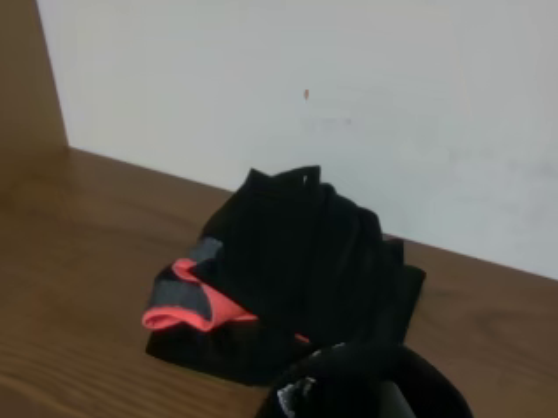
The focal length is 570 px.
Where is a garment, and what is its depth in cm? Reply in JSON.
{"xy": [292, 285], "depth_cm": 50.4}
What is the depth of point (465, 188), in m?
0.661
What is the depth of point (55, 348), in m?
0.550
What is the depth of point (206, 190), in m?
0.769
